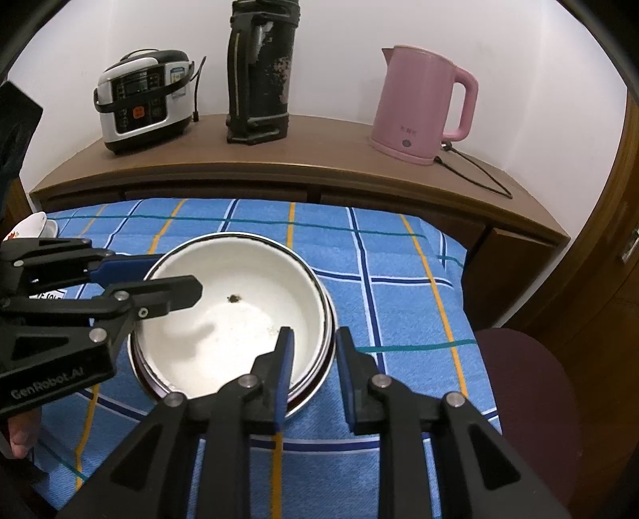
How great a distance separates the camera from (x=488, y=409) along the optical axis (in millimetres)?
151

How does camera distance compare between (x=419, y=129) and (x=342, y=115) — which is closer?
(x=419, y=129)

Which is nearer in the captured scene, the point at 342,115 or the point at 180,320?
the point at 180,320

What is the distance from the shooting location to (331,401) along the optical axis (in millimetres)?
156

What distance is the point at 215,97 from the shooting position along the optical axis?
20.37 inches

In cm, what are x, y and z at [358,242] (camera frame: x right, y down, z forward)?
(5.3, -3.4, 27.8)

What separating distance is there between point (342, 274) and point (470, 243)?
13.36 inches

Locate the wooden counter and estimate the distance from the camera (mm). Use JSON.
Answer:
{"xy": [303, 160], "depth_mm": 327}

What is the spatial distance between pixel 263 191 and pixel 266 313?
23.9 cm

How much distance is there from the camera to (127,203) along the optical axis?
0.290 m

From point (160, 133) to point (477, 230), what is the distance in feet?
2.084

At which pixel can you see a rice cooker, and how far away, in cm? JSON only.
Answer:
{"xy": [143, 100], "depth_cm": 26.7}

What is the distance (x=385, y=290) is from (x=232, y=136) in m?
0.344

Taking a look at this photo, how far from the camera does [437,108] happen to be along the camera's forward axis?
1.058ft

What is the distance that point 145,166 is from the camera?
0.291m

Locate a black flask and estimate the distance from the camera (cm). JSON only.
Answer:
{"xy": [259, 76], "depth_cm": 27.9}

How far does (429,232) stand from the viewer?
1.088ft

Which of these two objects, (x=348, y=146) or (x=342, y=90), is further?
(x=342, y=90)

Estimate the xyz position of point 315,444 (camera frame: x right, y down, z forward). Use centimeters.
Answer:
(0.2, 11.5, 13.3)

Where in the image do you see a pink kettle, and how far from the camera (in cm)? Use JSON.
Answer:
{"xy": [419, 104], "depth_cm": 32.3}

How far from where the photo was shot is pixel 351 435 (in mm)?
140
